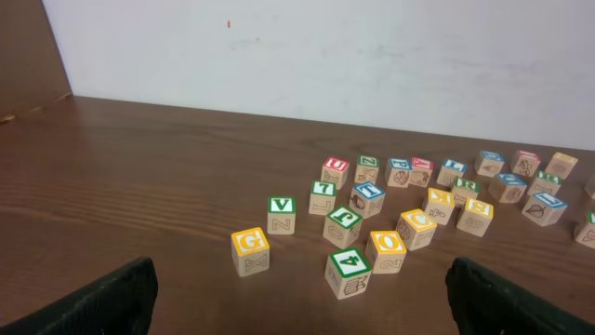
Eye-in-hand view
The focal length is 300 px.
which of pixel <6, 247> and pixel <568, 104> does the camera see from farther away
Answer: Pixel <568, 104>
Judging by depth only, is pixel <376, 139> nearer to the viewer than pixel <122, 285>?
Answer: No
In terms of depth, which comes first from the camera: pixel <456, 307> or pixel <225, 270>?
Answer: Pixel <456, 307>
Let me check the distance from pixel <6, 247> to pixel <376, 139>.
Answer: Around 52.7 centimetres
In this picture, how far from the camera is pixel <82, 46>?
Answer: Around 59.1 centimetres
